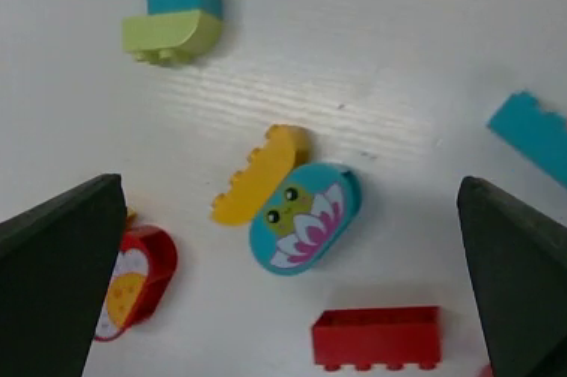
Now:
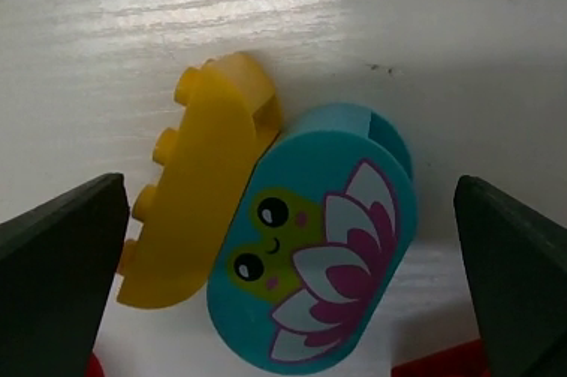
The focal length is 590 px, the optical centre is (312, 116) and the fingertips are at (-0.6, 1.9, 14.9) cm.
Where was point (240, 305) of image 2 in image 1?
[264, 233]
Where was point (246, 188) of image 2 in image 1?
[282, 181]
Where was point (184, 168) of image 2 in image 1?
[259, 166]
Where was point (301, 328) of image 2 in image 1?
[288, 252]
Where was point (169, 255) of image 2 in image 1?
[240, 202]
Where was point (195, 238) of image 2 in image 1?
[254, 198]
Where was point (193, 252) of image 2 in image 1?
[251, 203]
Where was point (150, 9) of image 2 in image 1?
[274, 94]
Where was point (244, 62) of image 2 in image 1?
[299, 129]
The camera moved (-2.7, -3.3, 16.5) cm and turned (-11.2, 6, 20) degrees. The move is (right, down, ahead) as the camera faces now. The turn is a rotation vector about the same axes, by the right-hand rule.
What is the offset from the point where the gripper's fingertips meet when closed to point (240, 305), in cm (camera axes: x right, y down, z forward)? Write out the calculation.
Same point in image 1: (264, 233)
Lens distortion: small
With the camera's turn undone = (264, 233) rotated by (11.2, -6, -20) degrees = (227, 139)
Disparity in y = 139 - 305 = -166 px
Pixels from centre = 139 - 116 = 23 px
Depth = (focal length · move down - pixels from centre · move ahead) / disparity = (590 · (-3.3) - 23 · 16.5) / (-166) = (-1947 - 379.5) / (-166) = -2326.5 / (-166) = 14.0 cm
Right of the camera = (x - centre x) · depth / focal length = (240 - 312) · 14.0 / 590 = -1.7 cm
Down from the camera = (y - centre y) · depth / focal length = (305 - 116) · 14.0 / 590 = 4.5 cm
From the fingertips = (right, down, depth) - fingertips = (-1.7, 4.5, 14.0) - (-0.6, 1.9, 14.9) = (-1.1, 2.6, -0.9) cm
Between the fingers? maybe
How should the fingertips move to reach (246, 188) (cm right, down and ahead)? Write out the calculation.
Same point in image 1: (282, 181)
Lens distortion: small
With the camera's turn undone = (282, 181) rotated by (11.2, -6, -20) degrees = (225, 85)
Disparity in y = 85 - 188 = -103 px
Pixels from centre = 85 - 116 = -31 px
Depth = (focal length · move down - pixels from centre · move ahead) / disparity = (590 · (-3.3) - (-31) · 16.5) / (-103) = (-1947 - (-511.5)) / (-103) = -1435.5 / (-103) = 13.9 cm
Right of the camera = (x - centre x) · depth / focal length = (246 - 312) · 13.9 / 590 = -1.6 cm
Down from the camera = (y - centre y) · depth / focal length = (188 - 116) · 13.9 / 590 = 1.7 cm
From the fingertips = (right, down, depth) - fingertips = (-1.6, 1.7, 13.9) - (-0.6, 1.9, 14.9) = (-1.0, -0.2, -1.0) cm
Between the fingers? yes
